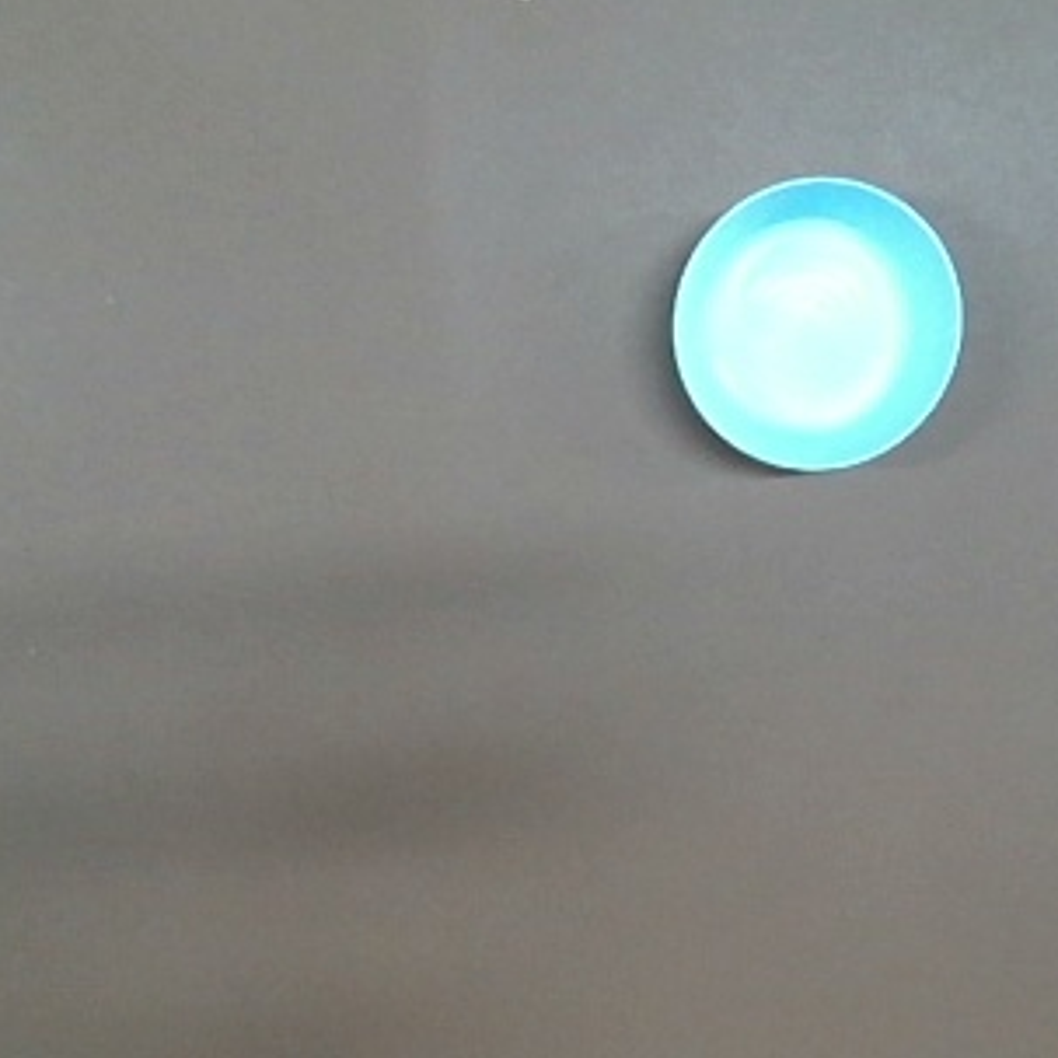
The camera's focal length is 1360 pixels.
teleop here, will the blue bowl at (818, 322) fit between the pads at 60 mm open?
No.
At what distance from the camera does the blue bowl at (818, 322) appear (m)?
0.603 m.
